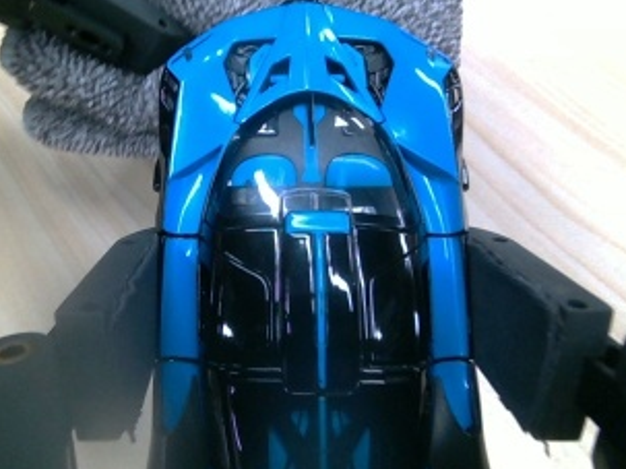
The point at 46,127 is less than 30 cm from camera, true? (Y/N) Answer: Y.
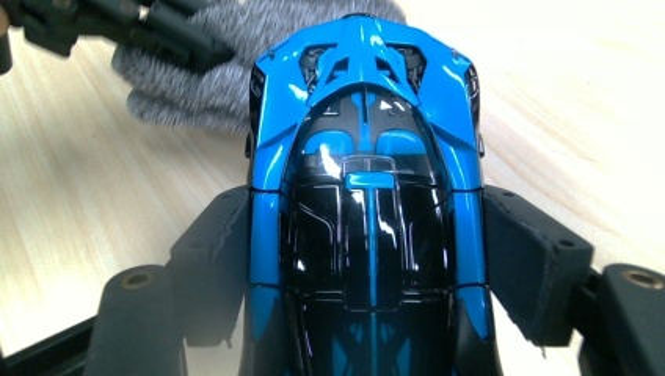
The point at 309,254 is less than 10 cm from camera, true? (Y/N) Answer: Y.
